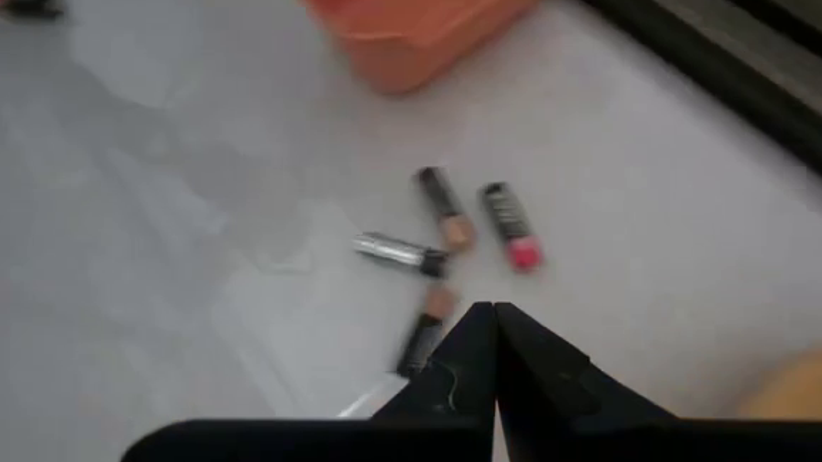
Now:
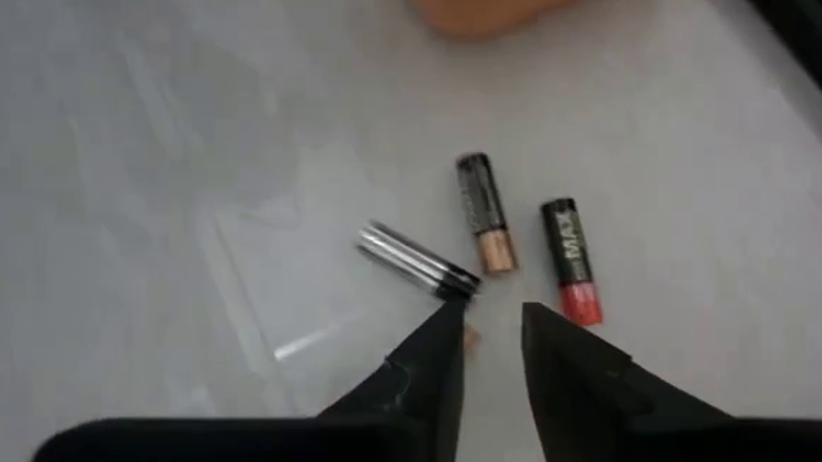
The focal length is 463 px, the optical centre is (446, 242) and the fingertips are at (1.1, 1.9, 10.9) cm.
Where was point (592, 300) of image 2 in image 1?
[532, 247]
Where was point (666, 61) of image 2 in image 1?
[558, 78]
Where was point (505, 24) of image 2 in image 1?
[431, 76]
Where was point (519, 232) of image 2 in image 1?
[471, 214]
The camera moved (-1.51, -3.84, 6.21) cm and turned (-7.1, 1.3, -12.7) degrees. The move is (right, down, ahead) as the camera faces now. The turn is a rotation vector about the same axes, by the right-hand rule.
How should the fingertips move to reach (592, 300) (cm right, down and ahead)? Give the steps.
Same point in image 1: (532, 247)
Lens distortion: small
Corrected for the turn = (532, 247) rotated by (7.1, -1.3, 12.7) degrees = (525, 208)
Parallax in y = 208 - 300 = -92 px
Pixels from centre = 208 - 242 = -34 px
Depth = (focal length × move down - pixels from centre × move ahead) / parallax = (463 × (-3.84) - (-34) × 6.21) / (-92) = (-1777.92 - (-211.14)) / (-92) = -1566.78 / (-92) = 17.0 cm
Right of the camera = (x - centre x) × depth / focal length = (592 - 446) × 17.0 / 463 = 5.4 cm
Down from the camera = (y - centre y) × depth / focal length = (300 - 242) × 17.0 / 463 = 2.1 cm
Offset = (right, down, depth) - fingertips = (5.4, 2.1, 17.0) - (1.1, 1.9, 10.9) = (4.3, 0.2, 6.1) cm
Would the fingertips close on that exact spot? no
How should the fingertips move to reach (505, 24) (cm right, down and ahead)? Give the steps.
Same point in image 1: (431, 76)
Lens distortion: small
Corrected for the turn = (431, 76) rotated by (7.1, -1.3, 12.7) degrees = (465, 8)
Parallax in x = 465 - 505 = -40 px
Pixels from centre = 465 - 446 = 19 px
Depth = (focal length × move right - pixels from centre × move ahead) / parallax = (463 × (-1.51) - 19 × 6.21) / (-40) = (-699.13 - 117.99) / (-40) = -817.12 / (-40) = 20.4 cm
Right of the camera = (x - centre x) × depth / focal length = (505 - 446) × 20.4 / 463 = 2.6 cm
Down from the camera = (y - centre y) × depth / focal length = (24 - 242) × 20.4 / 463 = -9.6 cm
Offset = (right, down, depth) - fingertips = (2.6, -9.6, 20.4) - (1.1, 1.9, 10.9) = (1.5, -11.5, 9.5) cm
Would the fingertips close on that exact spot? no
